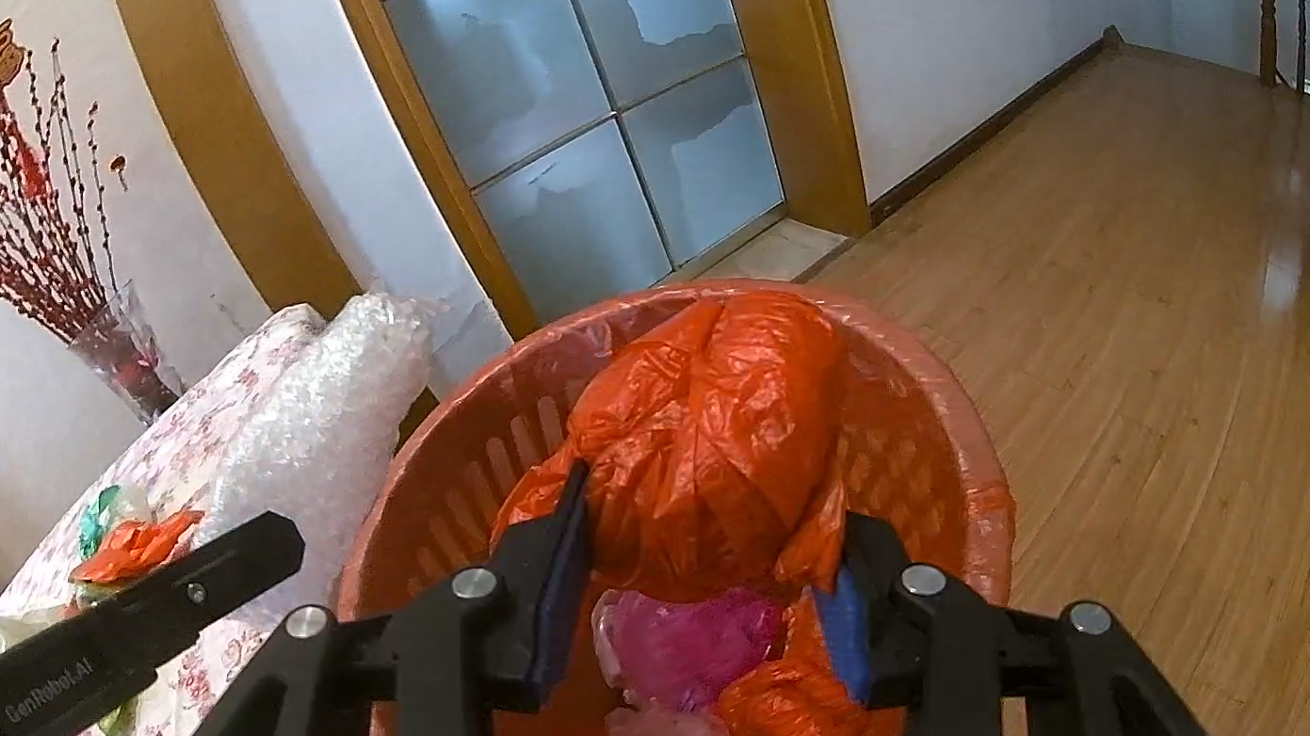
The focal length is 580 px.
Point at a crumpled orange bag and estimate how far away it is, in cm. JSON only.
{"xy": [713, 443], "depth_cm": 9.1}
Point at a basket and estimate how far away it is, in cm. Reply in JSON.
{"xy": [948, 462], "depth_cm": 18.5}
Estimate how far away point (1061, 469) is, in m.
0.892
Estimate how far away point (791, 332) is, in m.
0.103
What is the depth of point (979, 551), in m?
0.150
